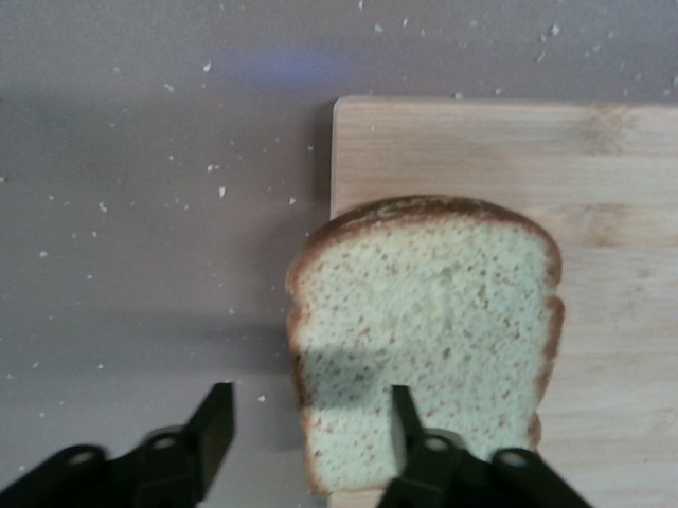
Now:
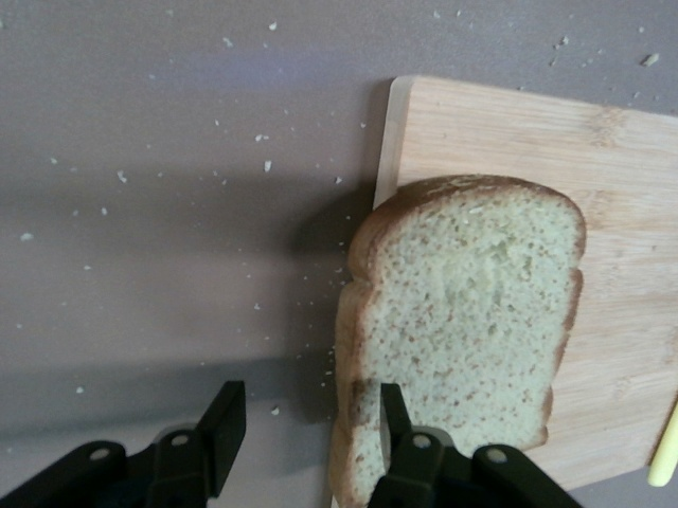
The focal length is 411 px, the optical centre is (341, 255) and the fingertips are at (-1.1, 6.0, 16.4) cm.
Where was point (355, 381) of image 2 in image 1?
[299, 389]
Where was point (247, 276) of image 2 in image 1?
[219, 285]
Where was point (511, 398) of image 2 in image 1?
[482, 420]
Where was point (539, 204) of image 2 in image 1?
[488, 231]
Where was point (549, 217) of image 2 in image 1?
[504, 244]
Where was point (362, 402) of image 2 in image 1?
[312, 407]
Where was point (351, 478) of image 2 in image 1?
[311, 469]
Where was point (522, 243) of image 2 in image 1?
[471, 271]
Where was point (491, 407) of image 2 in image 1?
[457, 427]
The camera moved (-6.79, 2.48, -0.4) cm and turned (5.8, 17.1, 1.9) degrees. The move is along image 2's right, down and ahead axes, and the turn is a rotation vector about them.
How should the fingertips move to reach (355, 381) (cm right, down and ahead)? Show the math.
In image 1: (299, 389)
Lens distortion: small
Corrected for the turn = (299, 389) rotated by (-5.8, -17.1, -1.9) degrees = (168, 454)
Shift in x = 168 - 355 = -187 px
Pixels from centre = 168 - 341 = -173 px
Depth = (focal length × move right - pixels from centre × move ahead) / shift = (411 × (-6.79) - (-173) × (-0.4)) / (-187) = (-2790.69 - 69.2) / (-187) = -2859.89 / (-187) = 15.3 cm
Right of the camera = (x - centre x) × depth / focal length = (355 - 341) × 15.3 / 411 = 0.5 cm
Down from the camera = (y - centre y) × depth / focal length = (381 - 255) × 15.3 / 411 = 4.7 cm
From the fingertips = (right, down, depth) - fingertips = (0.5, 4.7, 15.3) - (-1.1, 6.0, 16.4) = (1.6, -1.3, -1.1) cm
Between the fingers? maybe
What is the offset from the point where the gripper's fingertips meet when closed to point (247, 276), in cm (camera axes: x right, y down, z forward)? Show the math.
In image 1: (219, 285)
Lens distortion: small
Corrected for the turn = (219, 285) rotated by (-5.8, -17.1, -1.9) degrees = (66, 342)
Shift in x = 66 - 247 = -181 px
Pixels from centre = 66 - 341 = -275 px
Depth = (focal length × move right - pixels from centre × move ahead) / shift = (411 × (-6.79) - (-275) × (-0.4)) / (-181) = (-2790.69 - 110) / (-181) = -2900.69 / (-181) = 16.0 cm
Right of the camera = (x - centre x) × depth / focal length = (247 - 341) × 16.0 / 411 = -3.7 cm
Down from the camera = (y - centre y) × depth / focal length = (276 - 255) × 16.0 / 411 = 0.8 cm
From the fingertips = (right, down, depth) - fingertips = (-3.7, 0.8, 16.0) - (-1.1, 6.0, 16.4) = (-2.6, -5.2, -0.4) cm
Between the fingers? no
